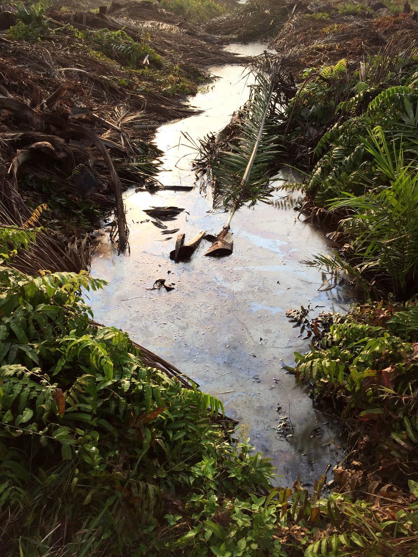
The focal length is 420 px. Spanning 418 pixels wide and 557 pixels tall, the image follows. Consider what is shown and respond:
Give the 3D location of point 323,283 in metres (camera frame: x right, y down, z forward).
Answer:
(0.88, 0.04, 3.22)

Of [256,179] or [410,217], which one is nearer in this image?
[410,217]

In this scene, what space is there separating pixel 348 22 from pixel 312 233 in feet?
40.1

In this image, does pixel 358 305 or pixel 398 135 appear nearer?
pixel 358 305

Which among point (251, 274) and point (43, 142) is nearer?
point (251, 274)

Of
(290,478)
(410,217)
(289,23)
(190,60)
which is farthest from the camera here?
(289,23)

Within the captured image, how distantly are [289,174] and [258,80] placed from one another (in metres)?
1.69

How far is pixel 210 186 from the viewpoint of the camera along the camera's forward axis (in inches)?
184

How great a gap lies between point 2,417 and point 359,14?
56.8ft

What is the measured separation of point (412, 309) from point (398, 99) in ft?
8.27

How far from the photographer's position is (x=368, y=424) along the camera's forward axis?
2.13 m

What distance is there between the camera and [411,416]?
1974 mm

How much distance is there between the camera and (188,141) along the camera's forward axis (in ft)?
18.7

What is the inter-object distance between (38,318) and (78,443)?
52 cm

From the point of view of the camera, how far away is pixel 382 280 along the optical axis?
314 centimetres

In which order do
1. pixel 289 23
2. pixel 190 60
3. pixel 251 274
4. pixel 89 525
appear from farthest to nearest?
pixel 289 23 > pixel 190 60 > pixel 251 274 > pixel 89 525

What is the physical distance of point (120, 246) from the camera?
141 inches

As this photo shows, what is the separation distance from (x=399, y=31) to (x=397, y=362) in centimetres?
1037

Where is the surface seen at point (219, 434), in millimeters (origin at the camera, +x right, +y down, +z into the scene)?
(49, 754, 2016)

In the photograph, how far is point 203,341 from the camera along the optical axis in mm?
2723

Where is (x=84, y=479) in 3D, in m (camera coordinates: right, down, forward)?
(-0.47, 0.76, 1.58)

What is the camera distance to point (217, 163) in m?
4.86

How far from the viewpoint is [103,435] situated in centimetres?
168
